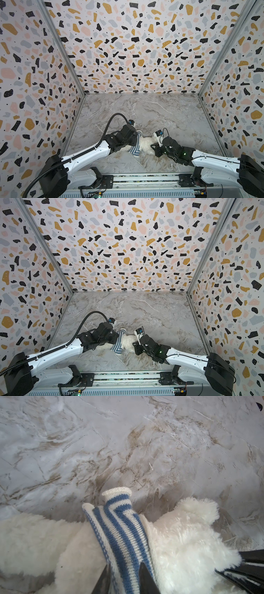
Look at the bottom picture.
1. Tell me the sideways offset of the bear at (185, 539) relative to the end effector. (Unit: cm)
right by 7.0 cm
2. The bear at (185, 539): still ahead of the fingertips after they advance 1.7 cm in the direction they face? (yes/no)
yes
